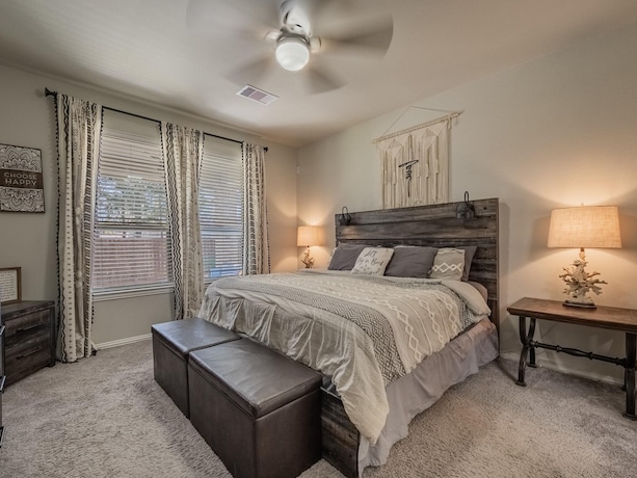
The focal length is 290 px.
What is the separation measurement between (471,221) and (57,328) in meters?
4.16

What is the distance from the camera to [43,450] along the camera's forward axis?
5.28 feet

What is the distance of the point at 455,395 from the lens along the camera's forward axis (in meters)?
2.10

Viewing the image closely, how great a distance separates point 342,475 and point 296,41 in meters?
2.66

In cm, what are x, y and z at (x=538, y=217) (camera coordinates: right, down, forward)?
(196, -19, 256)

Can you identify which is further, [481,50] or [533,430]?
[481,50]

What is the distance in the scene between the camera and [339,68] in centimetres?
263

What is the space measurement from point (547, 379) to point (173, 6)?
3.92 metres

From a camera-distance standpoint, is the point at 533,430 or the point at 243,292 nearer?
the point at 533,430

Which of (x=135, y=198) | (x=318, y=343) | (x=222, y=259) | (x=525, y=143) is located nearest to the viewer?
(x=318, y=343)

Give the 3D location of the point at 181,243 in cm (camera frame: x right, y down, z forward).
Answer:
(-167, 5, 354)

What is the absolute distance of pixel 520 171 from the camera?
267 centimetres

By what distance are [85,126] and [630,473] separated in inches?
186

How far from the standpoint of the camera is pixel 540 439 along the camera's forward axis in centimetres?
163

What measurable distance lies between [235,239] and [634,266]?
414cm

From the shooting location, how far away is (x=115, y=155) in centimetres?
320

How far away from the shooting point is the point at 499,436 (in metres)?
1.66

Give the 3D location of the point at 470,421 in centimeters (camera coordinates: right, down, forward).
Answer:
(94, 113, 180)

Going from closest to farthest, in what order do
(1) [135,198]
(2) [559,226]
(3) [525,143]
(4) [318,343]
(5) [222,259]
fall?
(4) [318,343]
(2) [559,226]
(3) [525,143]
(1) [135,198]
(5) [222,259]

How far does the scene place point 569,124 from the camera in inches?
95.0

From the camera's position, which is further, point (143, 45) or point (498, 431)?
point (143, 45)

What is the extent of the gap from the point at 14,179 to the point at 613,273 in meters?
5.11

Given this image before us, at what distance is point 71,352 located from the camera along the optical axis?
276 cm
